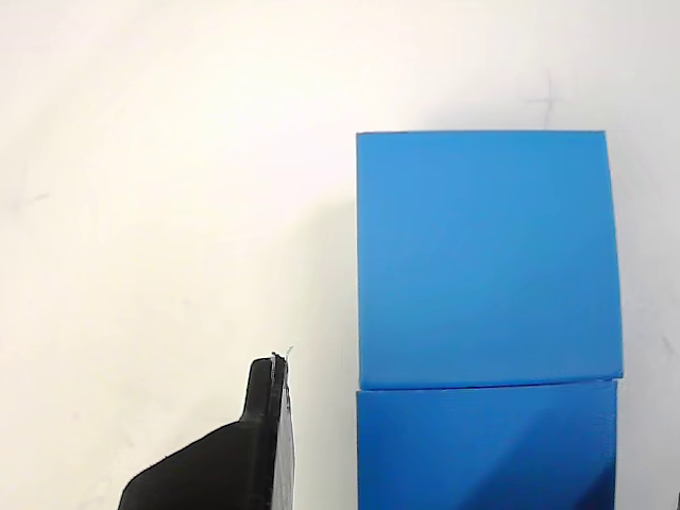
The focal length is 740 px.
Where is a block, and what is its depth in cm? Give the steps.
Position in the image: (490, 268)
Endpoints: (358, 261), (616, 256)
Apparent size = √((616 - 358)² + (261 - 256)²) = 258 px
True size ≈ 5.3 cm
Depth = focal length × true size / apparent size = 740 × 5.3 / 258 = 15.2 cm
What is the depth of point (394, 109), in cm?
20.4
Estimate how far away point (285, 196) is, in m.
0.202
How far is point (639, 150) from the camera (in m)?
0.198
